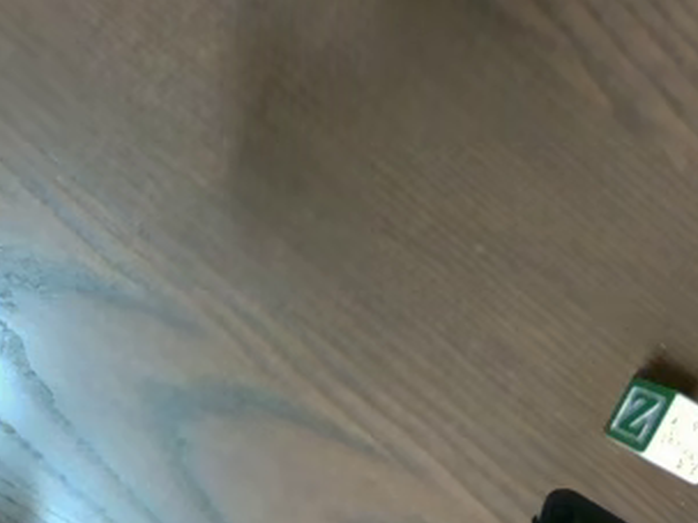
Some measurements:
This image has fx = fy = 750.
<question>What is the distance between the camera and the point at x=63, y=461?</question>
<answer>Its depth is about 12 inches.</answer>
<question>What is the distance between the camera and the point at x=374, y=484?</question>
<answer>Its depth is about 13 inches.</answer>
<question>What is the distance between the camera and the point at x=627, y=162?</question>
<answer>Its depth is about 14 inches.</answer>
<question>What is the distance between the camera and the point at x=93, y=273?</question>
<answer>Its depth is about 12 inches.</answer>
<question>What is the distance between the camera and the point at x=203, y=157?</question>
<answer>Its depth is about 12 inches.</answer>
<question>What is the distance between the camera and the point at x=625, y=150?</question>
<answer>Its depth is about 14 inches.</answer>
